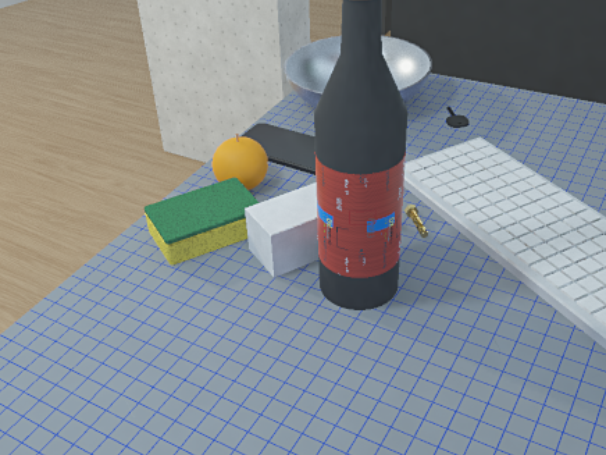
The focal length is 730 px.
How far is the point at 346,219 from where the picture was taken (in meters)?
0.620

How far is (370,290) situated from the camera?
66.7 cm

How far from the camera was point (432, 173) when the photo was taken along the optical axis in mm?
831

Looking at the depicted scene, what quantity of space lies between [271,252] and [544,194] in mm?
308

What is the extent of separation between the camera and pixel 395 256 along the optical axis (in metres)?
0.663

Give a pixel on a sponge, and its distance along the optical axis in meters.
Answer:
(200, 220), 0.746 meters

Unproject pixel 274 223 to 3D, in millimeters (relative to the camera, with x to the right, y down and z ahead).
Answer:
(-28, -4, 704)

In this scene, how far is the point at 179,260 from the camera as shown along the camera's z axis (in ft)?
2.435

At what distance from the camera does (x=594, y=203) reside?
801 mm

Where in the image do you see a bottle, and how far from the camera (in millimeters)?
(360, 156), 581 millimeters

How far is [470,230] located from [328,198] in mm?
201

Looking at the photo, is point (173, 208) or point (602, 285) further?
point (173, 208)

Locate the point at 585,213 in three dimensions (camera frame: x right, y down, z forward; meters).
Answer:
(0.288, -0.014, 0.759)

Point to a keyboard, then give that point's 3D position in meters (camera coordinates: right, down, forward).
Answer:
[576,256], at (0.259, 0.028, 0.705)

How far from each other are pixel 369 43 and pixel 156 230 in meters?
0.317

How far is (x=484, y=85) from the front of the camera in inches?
40.77

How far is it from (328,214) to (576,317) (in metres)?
0.236

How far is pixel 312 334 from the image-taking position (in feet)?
2.156
